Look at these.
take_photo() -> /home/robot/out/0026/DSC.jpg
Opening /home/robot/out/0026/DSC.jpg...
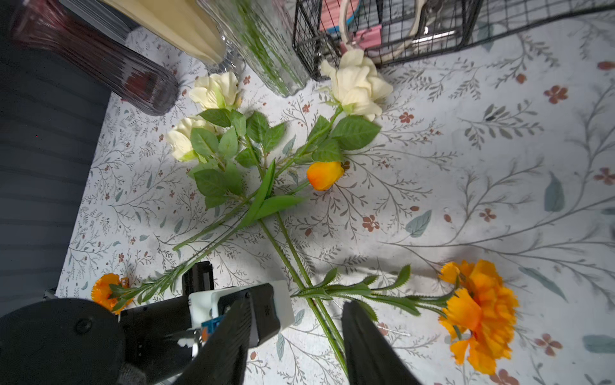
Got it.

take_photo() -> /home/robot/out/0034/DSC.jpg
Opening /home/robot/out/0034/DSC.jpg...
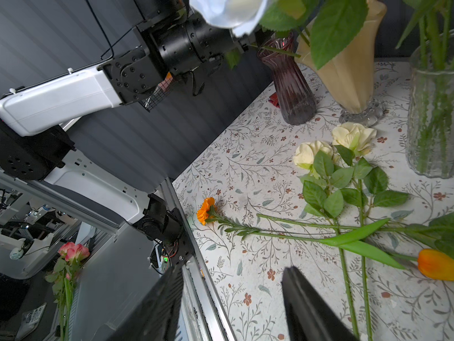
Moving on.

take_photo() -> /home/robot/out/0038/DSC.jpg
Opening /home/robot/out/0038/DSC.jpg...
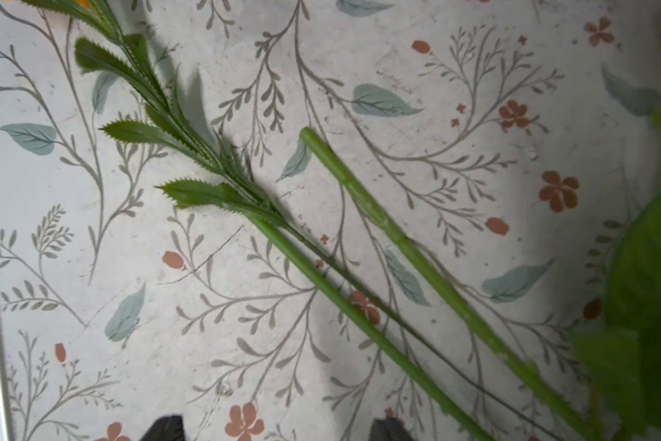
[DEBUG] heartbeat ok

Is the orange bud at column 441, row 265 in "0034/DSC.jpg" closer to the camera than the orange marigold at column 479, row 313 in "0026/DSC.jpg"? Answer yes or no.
No.
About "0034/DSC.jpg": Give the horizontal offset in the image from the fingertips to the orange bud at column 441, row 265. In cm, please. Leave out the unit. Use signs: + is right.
+26.1
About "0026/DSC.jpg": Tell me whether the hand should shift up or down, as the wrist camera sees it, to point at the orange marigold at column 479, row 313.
down
